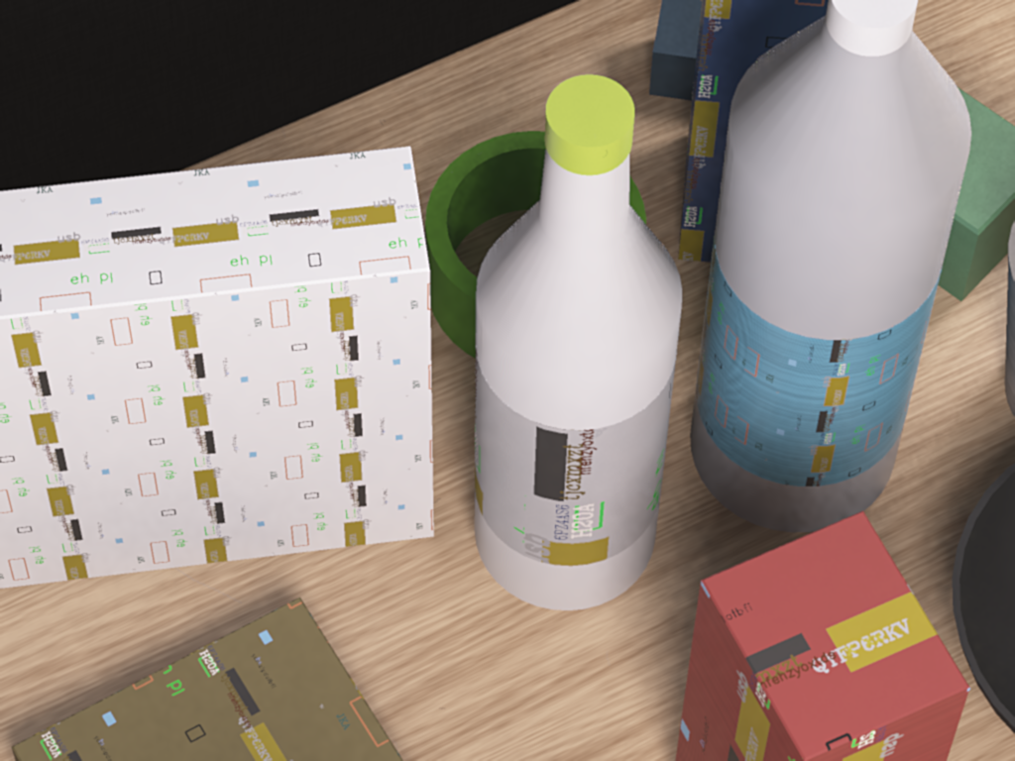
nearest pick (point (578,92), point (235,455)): point (578,92)
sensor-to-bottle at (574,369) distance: 3.8 feet
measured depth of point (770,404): 4.1 feet
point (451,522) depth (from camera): 4.4 feet
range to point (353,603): 4.3 feet
